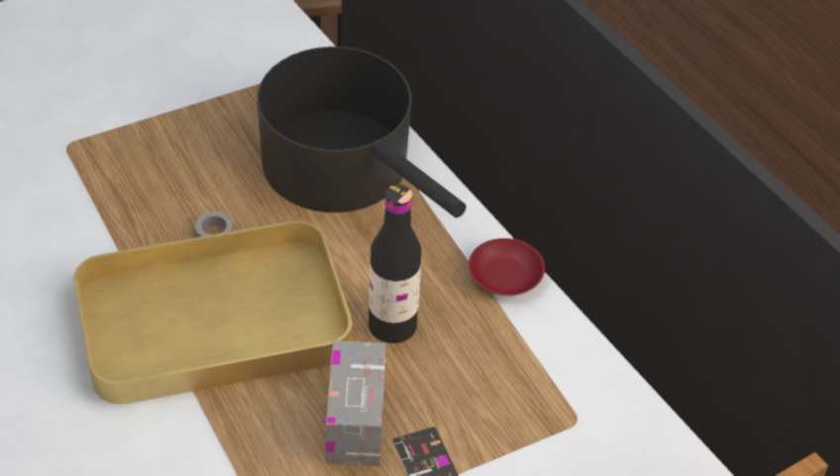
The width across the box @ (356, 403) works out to 0.06 m.
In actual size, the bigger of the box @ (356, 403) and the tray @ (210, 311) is the tray.
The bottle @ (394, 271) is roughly 0.06 m across.
